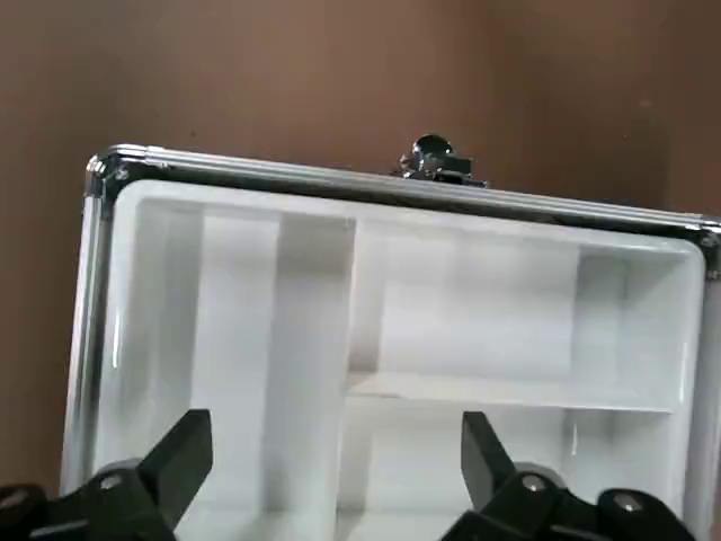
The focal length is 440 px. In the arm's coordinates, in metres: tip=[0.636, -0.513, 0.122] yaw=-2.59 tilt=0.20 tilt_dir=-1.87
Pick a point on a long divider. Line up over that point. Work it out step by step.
Long divider: at (345, 416)
Spot straight below the gripper: (333, 393)
Error right in the image ≈ 0.005 m
Error up in the image ≈ -0.010 m
Image right, in the arm's axes = (cos(yaw), sin(yaw)) = (cos(-2.59), sin(-2.59)) = (-0.852, -0.524)
Image up, in the arm's axes = (-sin(yaw), cos(yaw)) = (0.524, -0.852)
Move = error right * image right + error up * image up = 0.005 * (-0.852, -0.524) + (-0.010) * (0.524, -0.852) = (-0.010, 0.006) m
Target = tip + move = (0.636, -0.513) + (-0.010, 0.006) = (0.626, -0.507) m
Length of the move = sqrt((-0.010)^2 + 0.006^2) = 0.012 m
Already lined up (within 0.02 m)? 0.012 < 0.02, so yes
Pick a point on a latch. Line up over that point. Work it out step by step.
Latch: at (437, 162)
Spot straight below the gripper: (333, 393)
Error right in the image ≈ 0.039 m
Error up in the image ≈ 0.094 m
Image right, in the arm's axes = (cos(yaw), sin(yaw)) = (cos(-2.59), sin(-2.59)) = (-0.852, -0.524)
Image up, in the arm's axes = (-sin(yaw), cos(yaw)) = (0.524, -0.852)
Move = error right * image right + error up * image up = 0.039 * (-0.852, -0.524) + 0.094 * (0.524, -0.852) = (0.016, -0.101) m
Target = tip + move = (0.636, -0.513) + (0.016, -0.101) = (0.652, -0.614) m
Length of the move = sqrt(0.016^2 + (-0.101)^2) = 0.102 m
Already lined up (within 0.02 m)? 0.102 >= 0.02, so no
